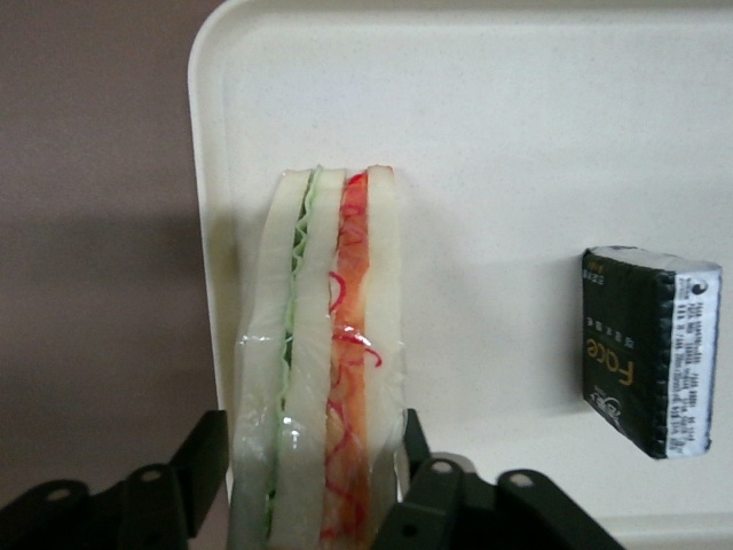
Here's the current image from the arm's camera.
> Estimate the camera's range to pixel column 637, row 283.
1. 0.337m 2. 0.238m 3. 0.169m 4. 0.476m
3.
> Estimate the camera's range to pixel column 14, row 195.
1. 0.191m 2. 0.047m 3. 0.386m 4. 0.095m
1.
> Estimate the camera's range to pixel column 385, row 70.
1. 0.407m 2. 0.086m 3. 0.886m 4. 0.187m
4.
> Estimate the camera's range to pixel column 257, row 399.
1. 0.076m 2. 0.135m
2.
